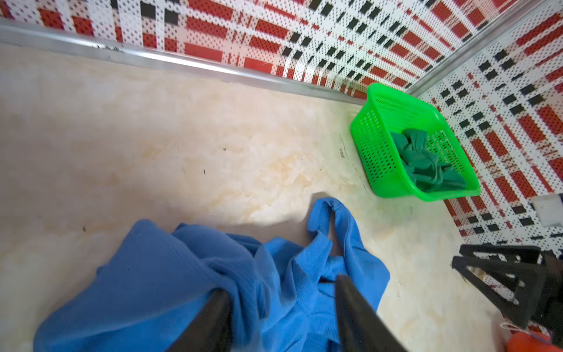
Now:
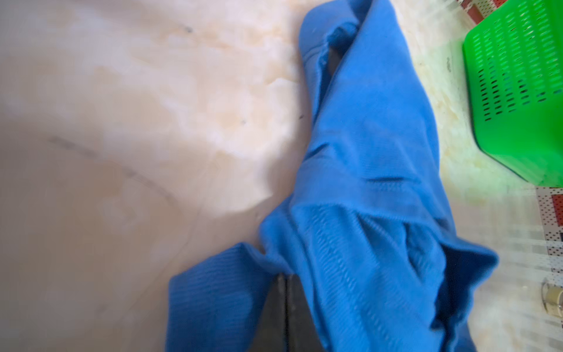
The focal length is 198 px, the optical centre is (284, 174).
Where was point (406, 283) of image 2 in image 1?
[320, 327]
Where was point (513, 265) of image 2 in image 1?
[428, 263]
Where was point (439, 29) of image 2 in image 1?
[329, 134]
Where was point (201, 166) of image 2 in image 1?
hidden
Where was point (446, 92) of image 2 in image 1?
[343, 174]
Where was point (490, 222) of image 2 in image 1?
[399, 243]
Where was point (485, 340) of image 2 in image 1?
[409, 328]
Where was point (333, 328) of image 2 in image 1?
out of view
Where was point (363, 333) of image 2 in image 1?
out of view
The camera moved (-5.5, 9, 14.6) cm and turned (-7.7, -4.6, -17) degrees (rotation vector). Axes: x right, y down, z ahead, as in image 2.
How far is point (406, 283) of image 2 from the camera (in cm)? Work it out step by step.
Match in image 1: (320, 327)
Lens distortion: small, but non-square pixels can throw off triangulation
Depth by eye ≈ 11.4 cm
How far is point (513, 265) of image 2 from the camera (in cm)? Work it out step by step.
Match in image 1: (428, 263)
Lens distortion: small
Corrected for the turn = (428, 263) rotated by (7.7, 4.6, 17) degrees = (414, 276)
Shift in x = 414 − 513 = -99 px
Pixels from centre = 414 − 284 = 130 px
Depth = (focal length × move right − pixels from centre × move ahead) ÷ shift = (198 × (-5.5) − 130 × 14.6) ÷ (-99) = (-1089 − 1898) ÷ (-99) = -2987 ÷ (-99) = 30.2 cm
